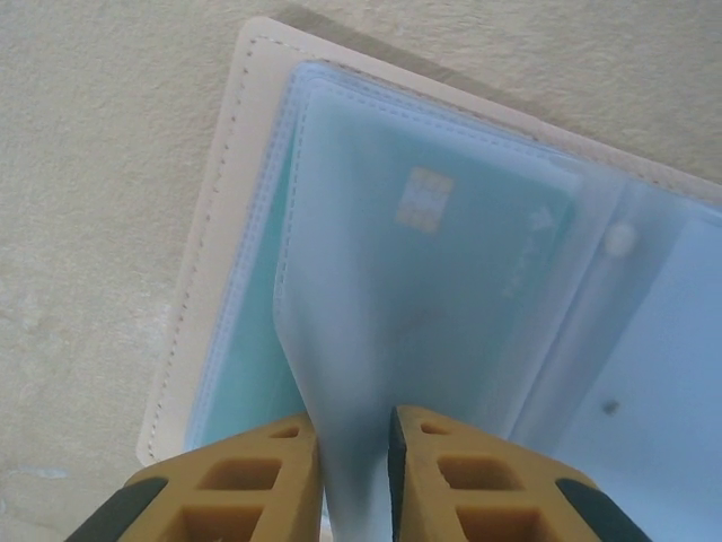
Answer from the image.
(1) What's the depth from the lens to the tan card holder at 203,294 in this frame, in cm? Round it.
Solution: 10 cm
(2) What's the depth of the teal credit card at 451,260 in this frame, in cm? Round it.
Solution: 9 cm
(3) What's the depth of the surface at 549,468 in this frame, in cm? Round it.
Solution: 7 cm
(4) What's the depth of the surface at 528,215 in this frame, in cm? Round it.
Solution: 8 cm
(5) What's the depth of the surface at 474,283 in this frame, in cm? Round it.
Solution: 9 cm
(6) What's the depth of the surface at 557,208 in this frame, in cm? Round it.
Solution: 8 cm
